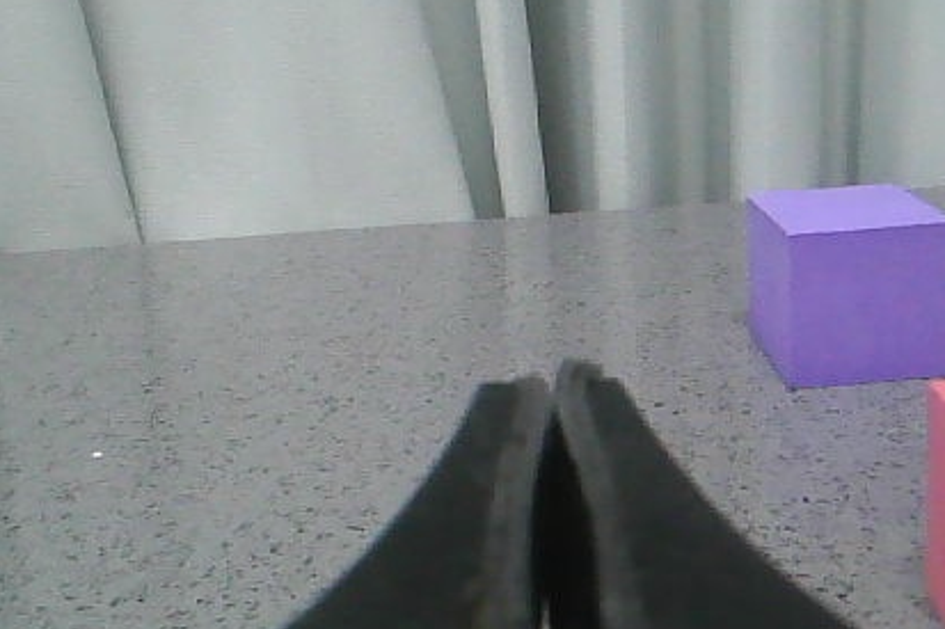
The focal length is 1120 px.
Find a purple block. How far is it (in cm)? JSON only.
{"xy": [852, 266], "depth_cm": 40.4}
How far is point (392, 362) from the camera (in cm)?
46.4
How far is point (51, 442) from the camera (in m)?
0.412
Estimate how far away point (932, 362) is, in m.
0.416
